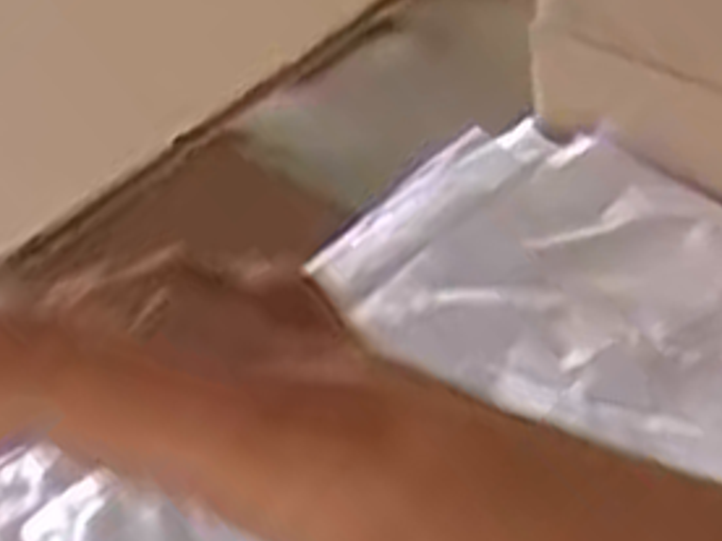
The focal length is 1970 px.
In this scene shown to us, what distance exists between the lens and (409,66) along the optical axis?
935mm

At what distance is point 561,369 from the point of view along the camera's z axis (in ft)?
2.537

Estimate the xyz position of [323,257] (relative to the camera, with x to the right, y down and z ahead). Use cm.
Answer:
(-1.6, -0.6, 82.8)

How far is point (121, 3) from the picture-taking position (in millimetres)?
1002

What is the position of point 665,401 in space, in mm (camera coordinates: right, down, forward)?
(118, 50, 765)

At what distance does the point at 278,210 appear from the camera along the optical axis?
0.872 meters

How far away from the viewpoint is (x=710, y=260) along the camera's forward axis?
2.673 ft

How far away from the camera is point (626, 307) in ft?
2.647

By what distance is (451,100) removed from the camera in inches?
35.76

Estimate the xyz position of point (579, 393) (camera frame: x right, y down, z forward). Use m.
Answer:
(0.084, 0.047, 0.761)

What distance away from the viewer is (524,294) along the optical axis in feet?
2.676

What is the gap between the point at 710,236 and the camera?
823 millimetres
